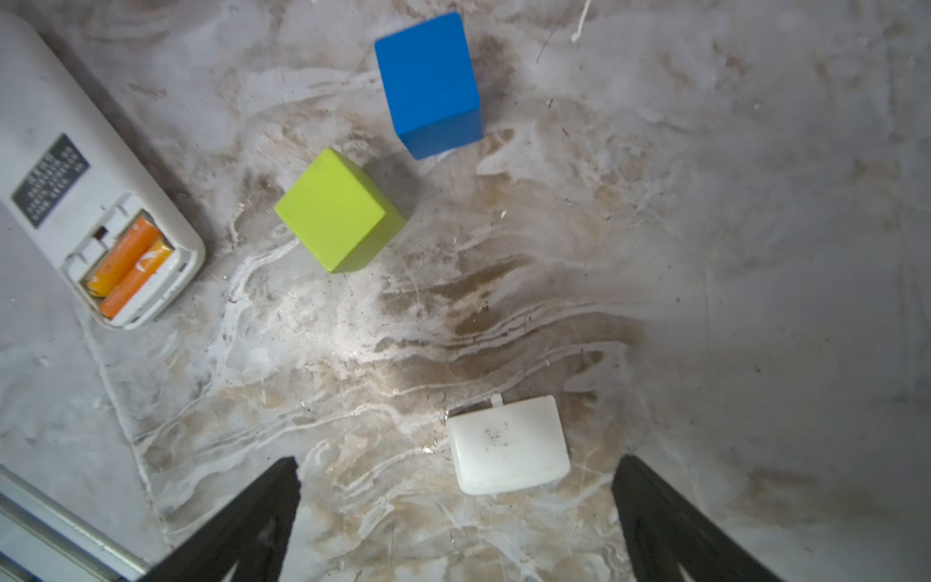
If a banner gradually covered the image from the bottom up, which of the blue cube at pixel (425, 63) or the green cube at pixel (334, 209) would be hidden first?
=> The green cube.
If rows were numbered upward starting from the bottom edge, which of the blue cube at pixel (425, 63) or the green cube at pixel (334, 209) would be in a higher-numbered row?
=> The blue cube.
